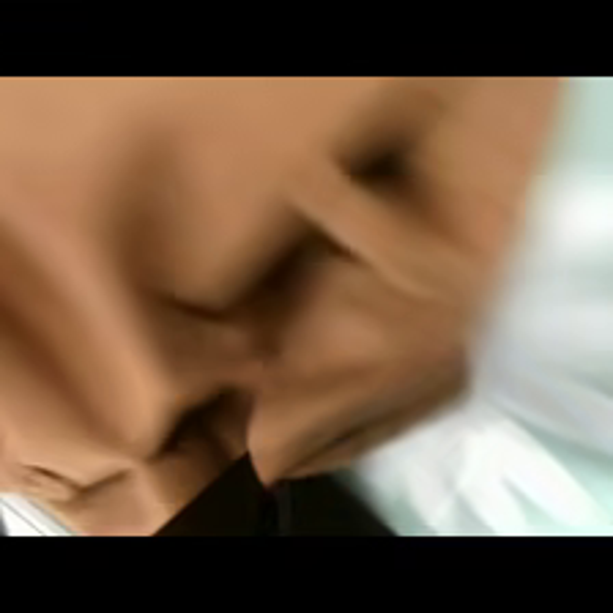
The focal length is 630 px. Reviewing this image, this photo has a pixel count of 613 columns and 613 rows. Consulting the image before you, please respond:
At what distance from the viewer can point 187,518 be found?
137mm
